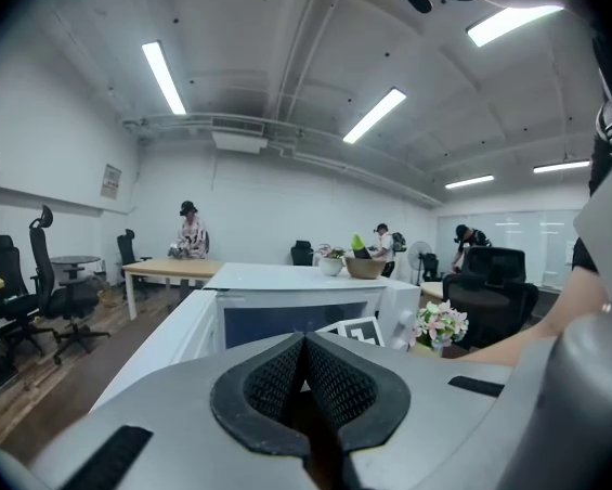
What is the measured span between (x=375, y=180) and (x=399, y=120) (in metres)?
1.511

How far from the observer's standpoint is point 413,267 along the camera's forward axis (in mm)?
3875

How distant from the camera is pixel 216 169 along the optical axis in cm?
302.6

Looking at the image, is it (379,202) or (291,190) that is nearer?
(291,190)

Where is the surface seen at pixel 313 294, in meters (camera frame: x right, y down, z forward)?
(0.014, 0.089, 0.288)

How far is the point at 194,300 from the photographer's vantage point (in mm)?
173

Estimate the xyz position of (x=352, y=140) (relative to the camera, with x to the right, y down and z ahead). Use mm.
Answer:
(791, -1767, 2477)

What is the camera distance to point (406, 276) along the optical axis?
169.00 inches

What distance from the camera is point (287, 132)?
2.893m

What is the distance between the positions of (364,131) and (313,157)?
1.126 metres

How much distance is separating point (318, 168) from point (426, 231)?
4019mm

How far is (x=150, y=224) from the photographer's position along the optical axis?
2.605m

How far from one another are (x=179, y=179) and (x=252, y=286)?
3.882m

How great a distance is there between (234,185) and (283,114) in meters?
1.756

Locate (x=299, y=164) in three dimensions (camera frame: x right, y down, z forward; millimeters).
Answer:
(-138, -1842, 3532)

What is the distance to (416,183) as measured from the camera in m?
4.395

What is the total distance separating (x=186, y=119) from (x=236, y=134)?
1063 mm

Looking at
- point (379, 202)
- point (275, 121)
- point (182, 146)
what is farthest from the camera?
point (379, 202)

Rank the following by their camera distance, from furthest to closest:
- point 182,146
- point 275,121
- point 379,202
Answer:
point 379,202
point 182,146
point 275,121

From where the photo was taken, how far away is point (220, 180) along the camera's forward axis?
3.064m

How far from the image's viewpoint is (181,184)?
281.1cm

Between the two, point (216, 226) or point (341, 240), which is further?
point (341, 240)

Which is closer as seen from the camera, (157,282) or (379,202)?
(157,282)
